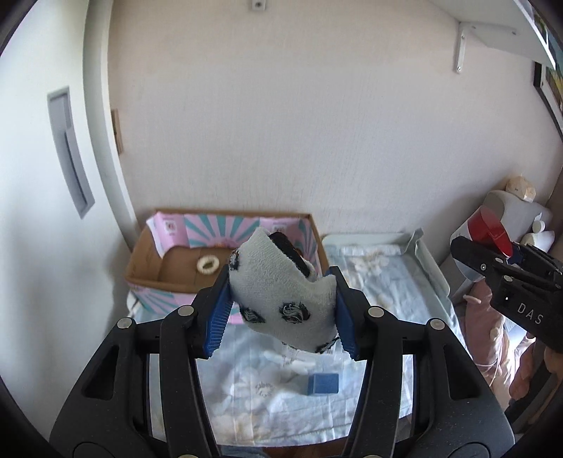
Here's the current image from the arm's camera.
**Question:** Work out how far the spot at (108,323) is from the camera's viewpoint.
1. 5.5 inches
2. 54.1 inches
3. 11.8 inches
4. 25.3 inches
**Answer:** 3

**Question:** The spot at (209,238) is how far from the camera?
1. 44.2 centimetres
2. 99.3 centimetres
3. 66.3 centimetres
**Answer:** 1

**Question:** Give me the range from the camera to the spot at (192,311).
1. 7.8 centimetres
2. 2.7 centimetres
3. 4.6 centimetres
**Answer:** 1

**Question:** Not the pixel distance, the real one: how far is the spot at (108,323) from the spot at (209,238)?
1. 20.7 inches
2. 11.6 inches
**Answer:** 2

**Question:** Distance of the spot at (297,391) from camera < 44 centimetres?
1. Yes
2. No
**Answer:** 1

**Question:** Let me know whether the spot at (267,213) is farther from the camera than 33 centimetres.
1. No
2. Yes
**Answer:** 2

